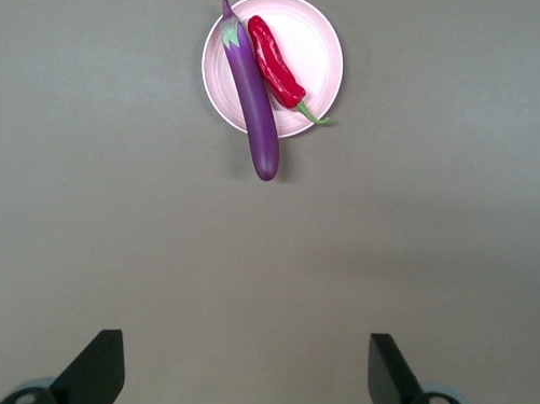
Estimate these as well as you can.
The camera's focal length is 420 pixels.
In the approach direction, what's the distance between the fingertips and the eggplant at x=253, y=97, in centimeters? 41.0 cm.
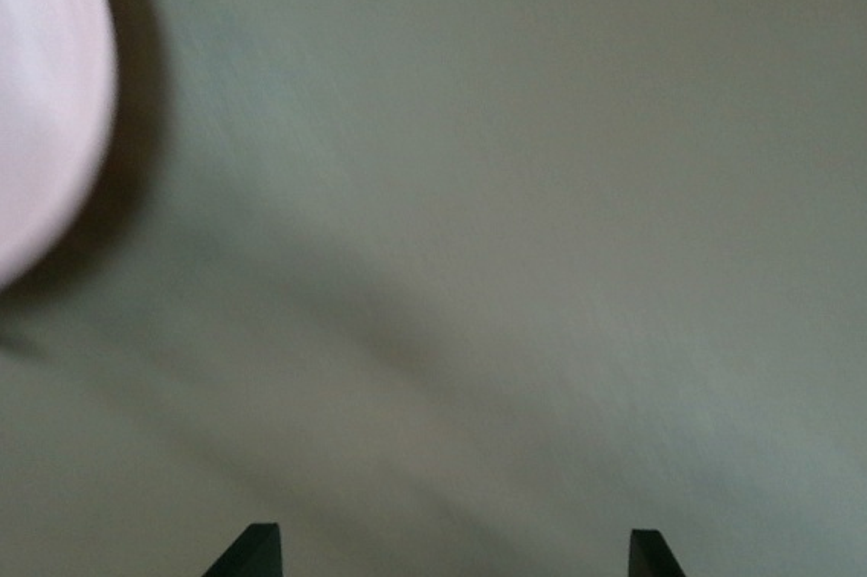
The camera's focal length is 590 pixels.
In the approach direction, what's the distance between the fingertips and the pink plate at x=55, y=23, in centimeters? 6.1 cm.
